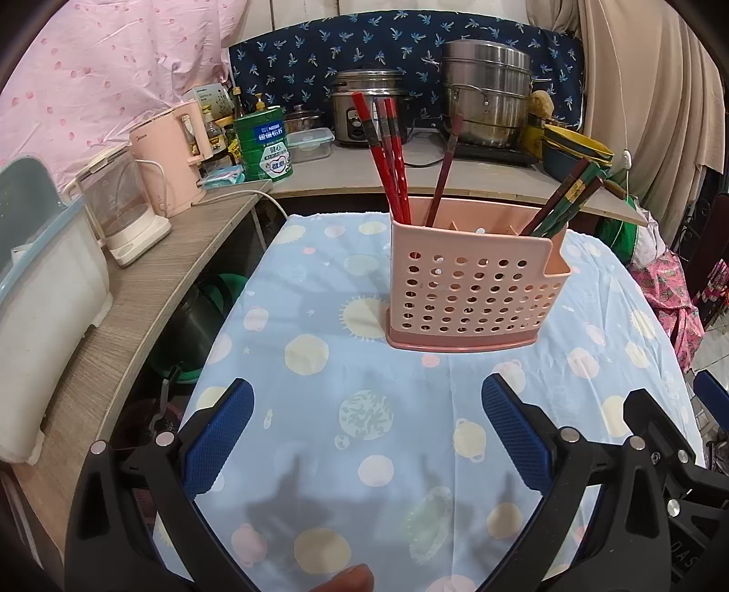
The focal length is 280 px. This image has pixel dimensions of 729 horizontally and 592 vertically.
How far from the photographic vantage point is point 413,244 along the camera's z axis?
0.212m

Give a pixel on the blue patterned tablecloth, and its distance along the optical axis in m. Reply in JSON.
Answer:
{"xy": [364, 410], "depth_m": 0.249}

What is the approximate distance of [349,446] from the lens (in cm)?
22.4

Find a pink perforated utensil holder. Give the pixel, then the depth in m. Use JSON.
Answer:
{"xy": [474, 291], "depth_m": 0.235}

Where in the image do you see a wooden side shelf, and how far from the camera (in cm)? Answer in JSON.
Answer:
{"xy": [136, 291], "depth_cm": 33.2}

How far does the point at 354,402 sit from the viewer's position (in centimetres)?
25.4

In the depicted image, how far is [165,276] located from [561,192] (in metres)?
0.495

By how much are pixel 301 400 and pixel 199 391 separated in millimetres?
125

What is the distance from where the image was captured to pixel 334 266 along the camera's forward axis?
0.395m

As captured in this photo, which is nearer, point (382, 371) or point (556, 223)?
point (556, 223)

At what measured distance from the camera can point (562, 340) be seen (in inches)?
11.13

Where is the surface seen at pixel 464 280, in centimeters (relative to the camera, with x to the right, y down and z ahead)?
(8.3, -1.3, 22.7)

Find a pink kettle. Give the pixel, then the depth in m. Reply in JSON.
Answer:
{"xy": [168, 154], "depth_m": 0.435}

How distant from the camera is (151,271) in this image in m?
0.366

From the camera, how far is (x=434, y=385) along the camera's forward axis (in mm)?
263

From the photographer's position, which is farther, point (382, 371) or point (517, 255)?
point (382, 371)

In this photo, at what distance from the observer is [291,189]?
596 millimetres

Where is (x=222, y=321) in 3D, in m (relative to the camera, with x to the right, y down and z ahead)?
(-0.351, 0.063, 0.625)

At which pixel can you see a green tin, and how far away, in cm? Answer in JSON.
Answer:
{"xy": [267, 145], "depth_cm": 56.4}

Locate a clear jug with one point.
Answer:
(119,205)

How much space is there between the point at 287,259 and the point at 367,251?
4.82 inches

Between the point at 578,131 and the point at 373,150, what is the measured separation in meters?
1.109
